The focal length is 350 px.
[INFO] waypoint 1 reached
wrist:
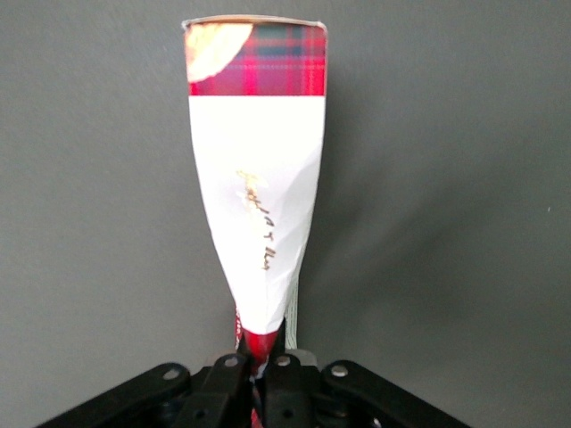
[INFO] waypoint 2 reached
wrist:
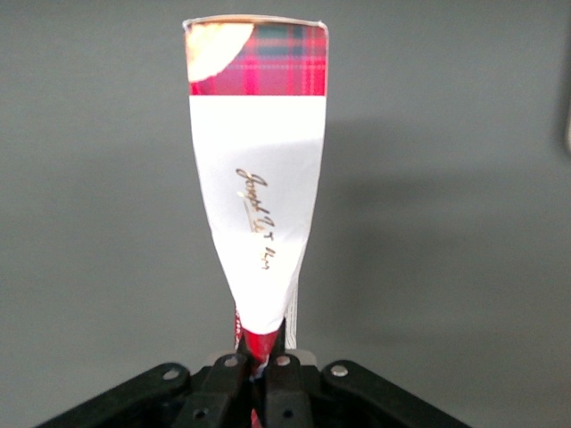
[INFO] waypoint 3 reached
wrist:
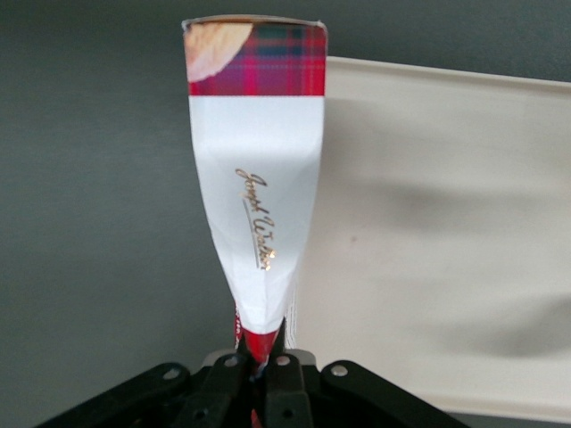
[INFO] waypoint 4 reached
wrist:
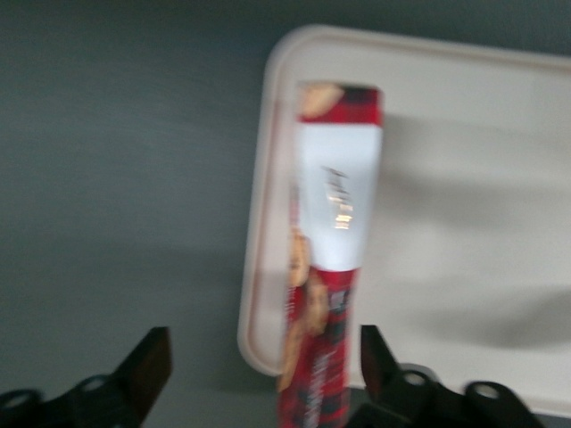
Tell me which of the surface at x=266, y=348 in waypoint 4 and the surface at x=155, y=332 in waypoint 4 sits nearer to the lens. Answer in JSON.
{"estimate": "surface at x=155, y=332 in waypoint 4"}
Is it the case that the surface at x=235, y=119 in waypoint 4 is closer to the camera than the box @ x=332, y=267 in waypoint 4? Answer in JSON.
{"estimate": false}
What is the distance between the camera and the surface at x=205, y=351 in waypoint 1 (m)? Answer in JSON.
{"estimate_m": 0.232}
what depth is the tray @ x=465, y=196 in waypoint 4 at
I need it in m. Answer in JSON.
{"estimate_m": 0.261}
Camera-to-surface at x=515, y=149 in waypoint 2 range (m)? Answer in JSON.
{"estimate_m": 0.376}
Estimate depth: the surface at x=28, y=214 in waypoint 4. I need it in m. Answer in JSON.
{"estimate_m": 0.279}
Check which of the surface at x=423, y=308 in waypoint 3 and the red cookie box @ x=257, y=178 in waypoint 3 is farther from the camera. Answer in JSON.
{"estimate": "surface at x=423, y=308 in waypoint 3"}
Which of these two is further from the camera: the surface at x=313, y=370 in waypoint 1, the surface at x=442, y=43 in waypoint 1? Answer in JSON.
{"estimate": "surface at x=442, y=43 in waypoint 1"}
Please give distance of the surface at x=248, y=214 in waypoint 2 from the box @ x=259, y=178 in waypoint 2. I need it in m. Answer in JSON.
{"estimate_m": 0.012}
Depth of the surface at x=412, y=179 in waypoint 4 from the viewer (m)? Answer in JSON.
{"estimate_m": 0.260}
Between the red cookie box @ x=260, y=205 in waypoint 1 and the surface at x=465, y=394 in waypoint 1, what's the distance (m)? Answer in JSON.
{"estimate_m": 0.227}
